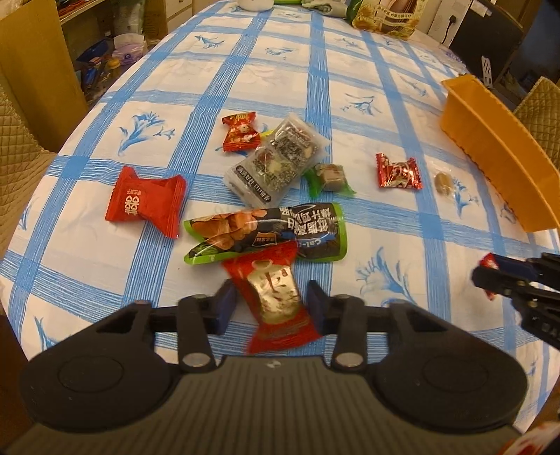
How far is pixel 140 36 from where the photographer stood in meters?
0.748

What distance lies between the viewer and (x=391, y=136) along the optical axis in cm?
27.0

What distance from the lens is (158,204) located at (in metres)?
0.170

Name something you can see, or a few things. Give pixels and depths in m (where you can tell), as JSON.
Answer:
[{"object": "clear nut bar pack", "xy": [276, 161]}, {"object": "red packet", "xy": [145, 201], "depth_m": 0.166}]

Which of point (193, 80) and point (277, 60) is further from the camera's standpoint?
point (277, 60)

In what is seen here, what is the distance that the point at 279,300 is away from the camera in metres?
0.138

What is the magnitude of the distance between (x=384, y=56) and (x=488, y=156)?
11.06 inches

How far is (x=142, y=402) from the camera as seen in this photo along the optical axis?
0.041 meters

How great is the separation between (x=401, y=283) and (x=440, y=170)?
0.161 m

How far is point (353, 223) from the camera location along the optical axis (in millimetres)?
207

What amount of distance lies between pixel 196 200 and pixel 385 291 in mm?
163

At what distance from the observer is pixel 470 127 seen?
25.2 centimetres

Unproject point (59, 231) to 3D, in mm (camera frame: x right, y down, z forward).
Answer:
(-184, 9, 169)

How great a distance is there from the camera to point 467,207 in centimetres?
23.9

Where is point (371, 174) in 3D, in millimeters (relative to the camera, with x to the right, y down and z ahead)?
(94, -45, 235)

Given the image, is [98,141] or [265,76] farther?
[265,76]

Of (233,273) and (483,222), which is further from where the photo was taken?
(483,222)

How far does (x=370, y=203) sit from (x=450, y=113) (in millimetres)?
206
